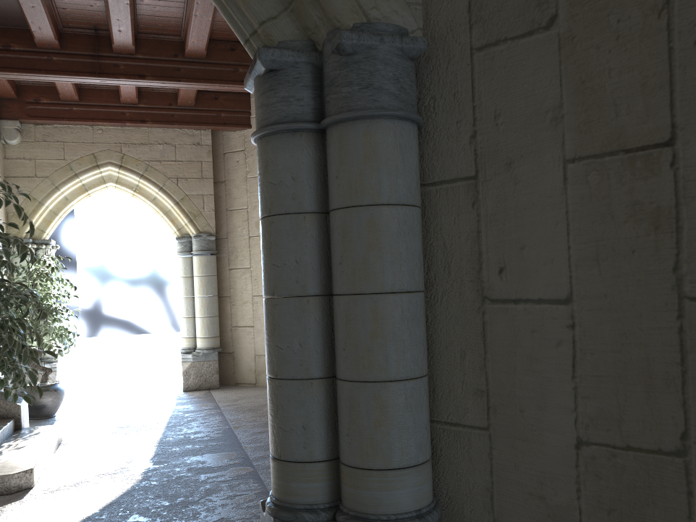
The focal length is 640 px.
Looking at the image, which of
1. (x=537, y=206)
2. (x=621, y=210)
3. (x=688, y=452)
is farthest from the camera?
(x=537, y=206)

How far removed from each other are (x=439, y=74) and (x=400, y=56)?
0.15m

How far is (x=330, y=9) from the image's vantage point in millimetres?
1724

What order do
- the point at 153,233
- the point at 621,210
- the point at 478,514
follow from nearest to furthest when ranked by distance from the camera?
the point at 621,210 < the point at 478,514 < the point at 153,233

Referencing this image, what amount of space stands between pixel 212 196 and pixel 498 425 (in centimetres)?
609

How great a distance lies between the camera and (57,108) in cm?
679

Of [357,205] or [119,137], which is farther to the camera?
[119,137]

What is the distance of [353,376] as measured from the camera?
1.70 metres

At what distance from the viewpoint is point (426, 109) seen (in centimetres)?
186

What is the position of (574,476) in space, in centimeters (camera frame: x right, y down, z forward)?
(55, 53, 153)

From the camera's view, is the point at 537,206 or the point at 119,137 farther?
the point at 119,137

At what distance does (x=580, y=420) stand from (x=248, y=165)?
6.28 metres

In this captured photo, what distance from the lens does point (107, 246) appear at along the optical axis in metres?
8.74

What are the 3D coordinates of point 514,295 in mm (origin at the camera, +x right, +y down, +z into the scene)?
(432, 88, 1652)

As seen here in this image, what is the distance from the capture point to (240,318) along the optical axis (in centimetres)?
741

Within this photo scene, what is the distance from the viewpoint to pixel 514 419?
64.9 inches

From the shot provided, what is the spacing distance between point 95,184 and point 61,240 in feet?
6.10

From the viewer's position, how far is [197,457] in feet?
13.7

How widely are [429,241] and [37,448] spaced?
3.47 meters

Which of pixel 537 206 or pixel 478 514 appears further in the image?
pixel 478 514

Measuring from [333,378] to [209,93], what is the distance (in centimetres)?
607

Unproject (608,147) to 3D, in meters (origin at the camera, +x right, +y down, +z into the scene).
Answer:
(0.60, -0.26, 1.49)

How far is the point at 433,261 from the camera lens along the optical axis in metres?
1.84
